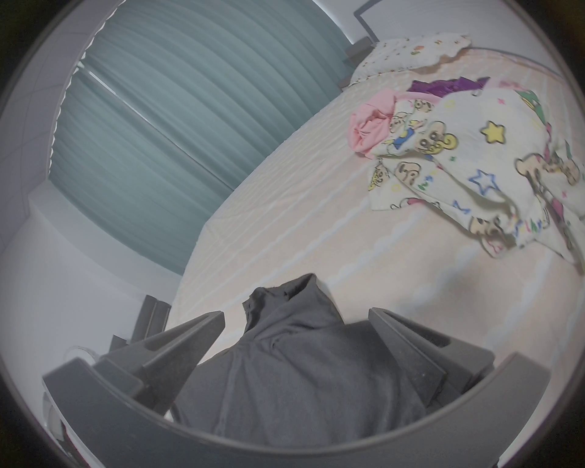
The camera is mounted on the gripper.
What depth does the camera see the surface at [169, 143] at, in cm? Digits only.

105.1

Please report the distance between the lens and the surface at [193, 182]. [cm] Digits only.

133.2

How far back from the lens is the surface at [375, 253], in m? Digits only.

0.183

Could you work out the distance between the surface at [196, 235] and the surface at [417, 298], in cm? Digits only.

205.1

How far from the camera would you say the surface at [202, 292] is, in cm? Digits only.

49.6

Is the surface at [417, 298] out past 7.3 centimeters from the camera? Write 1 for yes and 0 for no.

1

